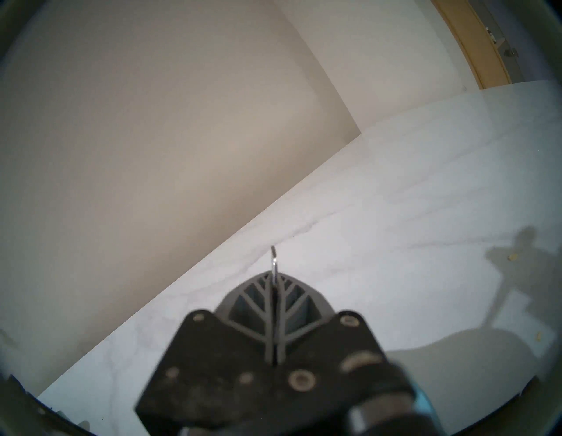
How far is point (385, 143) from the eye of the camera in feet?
1.855

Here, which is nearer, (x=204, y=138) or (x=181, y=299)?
(x=181, y=299)

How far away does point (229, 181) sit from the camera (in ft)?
2.788

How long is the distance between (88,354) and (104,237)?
0.444 metres

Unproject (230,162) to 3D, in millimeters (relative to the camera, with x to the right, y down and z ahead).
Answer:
(-186, -214, 841)

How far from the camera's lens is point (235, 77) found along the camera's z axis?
796 millimetres

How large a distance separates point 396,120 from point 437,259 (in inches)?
27.68

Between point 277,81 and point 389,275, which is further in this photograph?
point 277,81

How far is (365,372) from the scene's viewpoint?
0.049 metres

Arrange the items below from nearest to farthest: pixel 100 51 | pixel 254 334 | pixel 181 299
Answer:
pixel 254 334, pixel 181 299, pixel 100 51

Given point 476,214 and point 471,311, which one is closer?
point 471,311

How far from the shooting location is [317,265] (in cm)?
30.1

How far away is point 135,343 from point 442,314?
2.004 ft

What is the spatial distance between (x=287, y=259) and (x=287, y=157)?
0.630 metres

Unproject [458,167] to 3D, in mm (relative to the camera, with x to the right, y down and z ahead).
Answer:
(259, -69, 269)

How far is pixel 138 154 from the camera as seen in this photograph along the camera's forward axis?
2.410 ft

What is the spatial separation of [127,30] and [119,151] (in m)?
0.492

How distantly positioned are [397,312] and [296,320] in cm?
13.2

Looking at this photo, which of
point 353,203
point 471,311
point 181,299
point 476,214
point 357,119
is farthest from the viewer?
point 357,119

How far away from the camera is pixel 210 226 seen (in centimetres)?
85.1

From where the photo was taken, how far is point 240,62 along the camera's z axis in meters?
0.792

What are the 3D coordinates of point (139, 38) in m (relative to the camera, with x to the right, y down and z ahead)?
(-0.531, -0.680, 0.658)

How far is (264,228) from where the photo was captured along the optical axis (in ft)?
1.916
